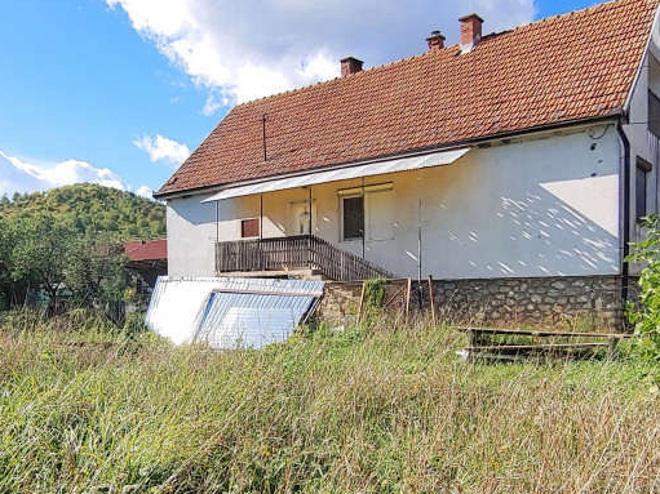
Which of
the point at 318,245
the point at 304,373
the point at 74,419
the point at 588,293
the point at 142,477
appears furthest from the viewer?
the point at 318,245

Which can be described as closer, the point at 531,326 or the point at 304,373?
the point at 304,373

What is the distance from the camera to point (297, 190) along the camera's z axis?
18.2 metres

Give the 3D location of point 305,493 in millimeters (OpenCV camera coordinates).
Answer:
(-154, 1478, 3606)

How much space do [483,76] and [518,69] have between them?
3.26 feet

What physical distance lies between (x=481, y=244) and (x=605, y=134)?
3746 mm

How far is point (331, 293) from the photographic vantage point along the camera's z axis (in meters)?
14.6

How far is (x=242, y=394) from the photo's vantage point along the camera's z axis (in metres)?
4.84

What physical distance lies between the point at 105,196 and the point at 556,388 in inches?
2099

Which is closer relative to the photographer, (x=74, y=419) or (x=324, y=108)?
(x=74, y=419)

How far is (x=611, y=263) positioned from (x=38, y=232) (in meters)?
22.6

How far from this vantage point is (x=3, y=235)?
24519mm

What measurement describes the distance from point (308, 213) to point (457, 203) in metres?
5.06

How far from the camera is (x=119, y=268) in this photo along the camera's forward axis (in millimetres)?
27402

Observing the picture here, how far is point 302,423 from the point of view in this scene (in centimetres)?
454

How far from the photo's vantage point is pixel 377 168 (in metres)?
14.9

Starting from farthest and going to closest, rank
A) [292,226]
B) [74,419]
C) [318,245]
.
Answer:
[292,226] → [318,245] → [74,419]

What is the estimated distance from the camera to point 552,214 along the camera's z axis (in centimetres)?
1335

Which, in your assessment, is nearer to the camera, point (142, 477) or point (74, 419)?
point (142, 477)

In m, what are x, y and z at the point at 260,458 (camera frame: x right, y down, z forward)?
(-0.48, 1.42, 4.02)

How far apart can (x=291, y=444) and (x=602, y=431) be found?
2.10 metres

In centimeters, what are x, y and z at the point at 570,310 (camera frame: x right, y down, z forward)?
(526, 135, 1297)

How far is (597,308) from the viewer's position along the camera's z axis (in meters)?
12.6
